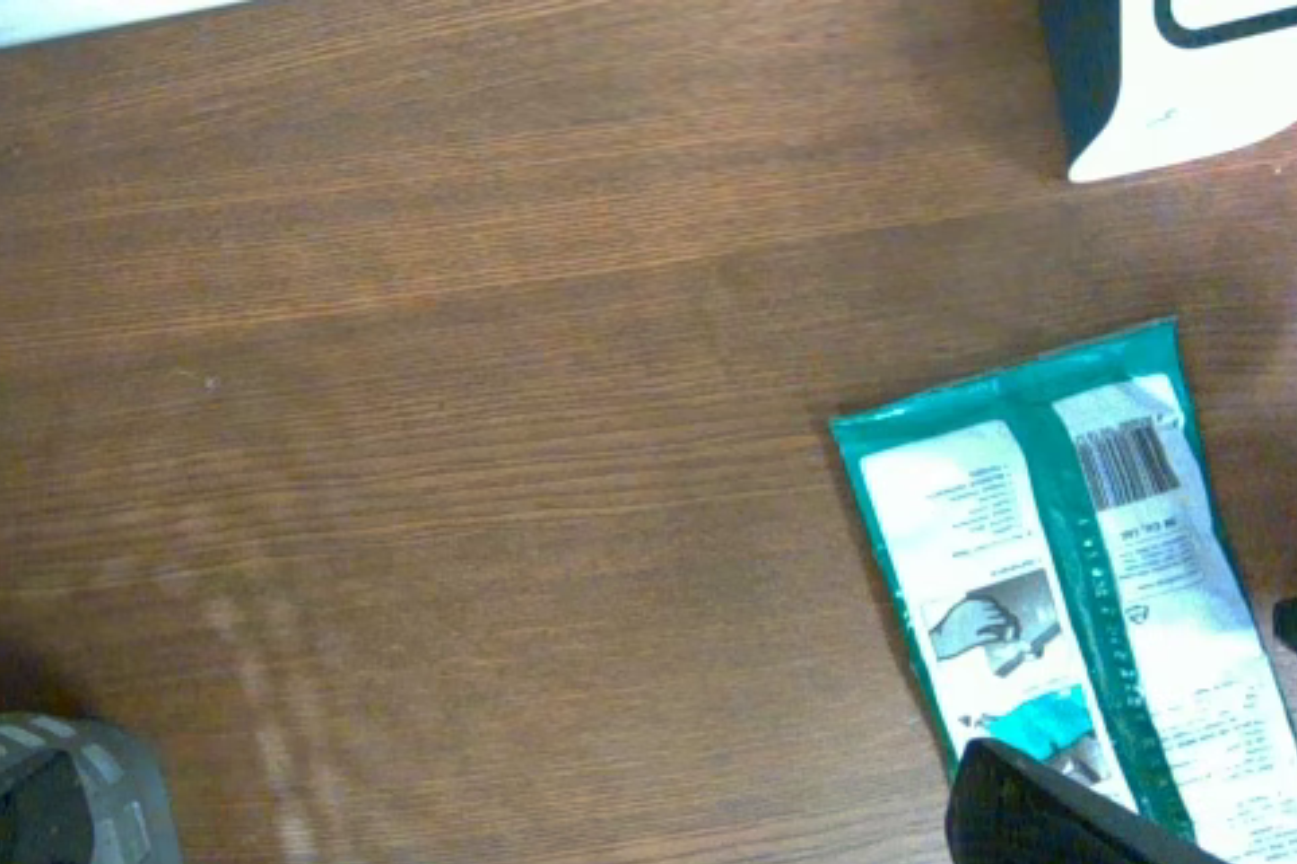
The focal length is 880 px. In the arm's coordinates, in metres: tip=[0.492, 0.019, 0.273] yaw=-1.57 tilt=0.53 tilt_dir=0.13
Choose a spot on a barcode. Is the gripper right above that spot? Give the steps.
Barcode: pixel (1123, 458)
Where the gripper would land: (573, 608)
Gap right in the picture ≈ 0.221 m
Gap up in the picture ≈ 0.063 m
Picture right, in the arm's axes = (cos(yaw), sin(yaw)) = (cos(-1.57), sin(-1.57)) = (0.001, -1.000)
Picture up, in the arm's axes = (-sin(yaw), cos(yaw)) = (1.000, 0.001)
Move = gap right × picture right + gap up × picture up = 0.221 × (0.001, -1.000) + 0.063 × (1.000, 0.001) = (0.063, -0.221) m
Goal = tip + move = (0.492, 0.019) + (0.063, -0.221) = (0.555, -0.202) m
Length of the move = √(0.063² + (-0.221)²) = 0.230 m
Lined up (within 0.02 m)? 0.230 ≥ 0.02, so no
